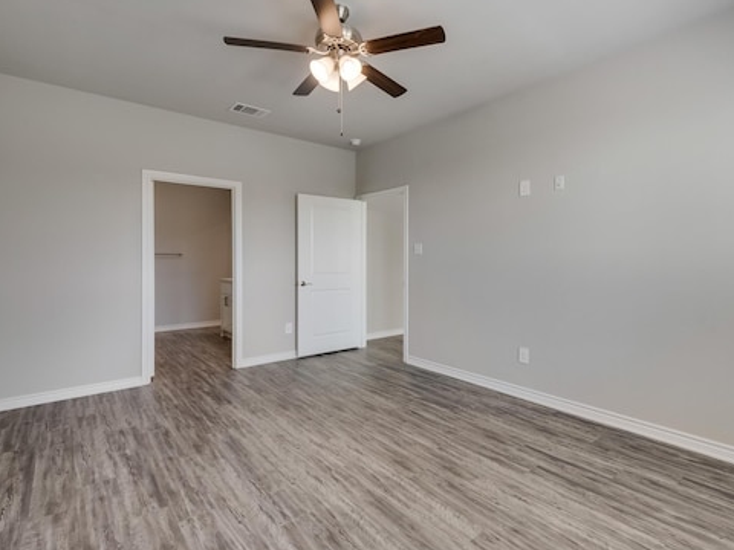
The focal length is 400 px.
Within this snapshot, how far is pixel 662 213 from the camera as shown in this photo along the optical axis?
263 cm

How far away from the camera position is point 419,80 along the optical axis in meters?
3.24

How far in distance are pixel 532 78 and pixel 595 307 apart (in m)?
1.96

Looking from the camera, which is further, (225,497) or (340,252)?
(340,252)

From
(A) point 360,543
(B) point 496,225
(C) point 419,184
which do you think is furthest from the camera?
(C) point 419,184

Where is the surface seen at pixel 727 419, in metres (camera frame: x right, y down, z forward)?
(2.28, 0.91, 2.42)

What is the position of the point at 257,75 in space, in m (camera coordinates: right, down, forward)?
(-0.89, -1.65, 3.22)

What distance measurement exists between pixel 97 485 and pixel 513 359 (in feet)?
10.4

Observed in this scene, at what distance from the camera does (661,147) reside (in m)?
2.60

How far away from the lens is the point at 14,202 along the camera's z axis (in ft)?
11.4

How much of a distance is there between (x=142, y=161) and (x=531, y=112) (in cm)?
376

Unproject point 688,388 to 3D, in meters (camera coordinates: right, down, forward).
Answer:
(2.15, 0.76, 2.57)

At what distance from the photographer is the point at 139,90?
3.61 meters

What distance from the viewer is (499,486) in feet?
7.35

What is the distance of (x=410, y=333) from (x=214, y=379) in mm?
2188

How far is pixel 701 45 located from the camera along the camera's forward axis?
7.83ft

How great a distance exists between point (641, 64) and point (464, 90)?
1350mm

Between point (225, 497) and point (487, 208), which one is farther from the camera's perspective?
point (487, 208)

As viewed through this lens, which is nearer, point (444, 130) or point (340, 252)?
point (444, 130)

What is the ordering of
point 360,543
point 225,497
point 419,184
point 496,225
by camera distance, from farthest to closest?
point 419,184
point 496,225
point 225,497
point 360,543

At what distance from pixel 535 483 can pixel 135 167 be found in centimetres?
431

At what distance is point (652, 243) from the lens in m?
2.69

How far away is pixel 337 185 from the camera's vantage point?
214 inches
